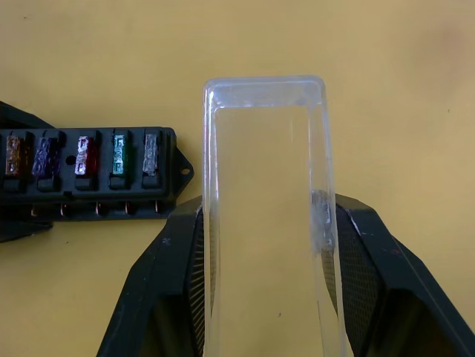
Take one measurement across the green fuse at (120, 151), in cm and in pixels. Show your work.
Actual size ~ 2.0 cm
Endpoints: (119, 175), (121, 134)
Apparent size = sqrt((121 - 119)**2 + (175 - 134)**2) = 41 px
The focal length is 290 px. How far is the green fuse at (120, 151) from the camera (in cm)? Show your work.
Distance from the camera = focal length * actual size / apparent size = 290 * 2.0 / 41 = 14.1 cm
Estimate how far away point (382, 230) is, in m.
0.069
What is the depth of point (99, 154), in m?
0.145
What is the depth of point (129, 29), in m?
0.194
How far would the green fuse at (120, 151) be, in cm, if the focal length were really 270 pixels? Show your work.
Distance from the camera = focal length * actual size / apparent size = 270 * 2.0 / 41 = 13.2 cm
